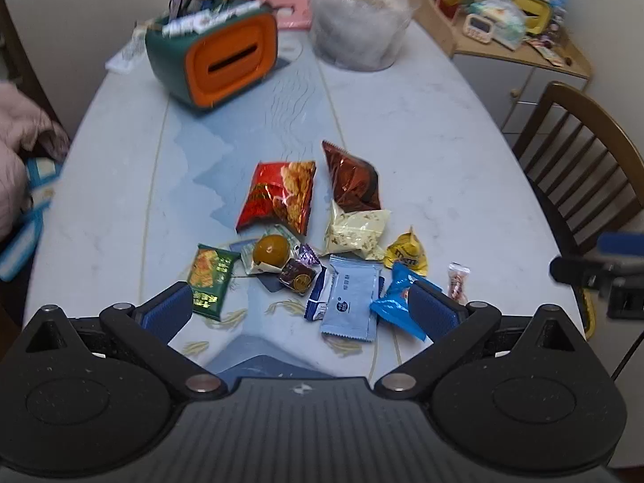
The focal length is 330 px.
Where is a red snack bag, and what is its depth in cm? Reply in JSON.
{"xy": [281, 186], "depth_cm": 38.1}
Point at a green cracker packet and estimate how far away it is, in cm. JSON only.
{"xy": [212, 269], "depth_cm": 37.3}
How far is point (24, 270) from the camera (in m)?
0.647
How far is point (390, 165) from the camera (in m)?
0.487
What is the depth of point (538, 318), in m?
0.074
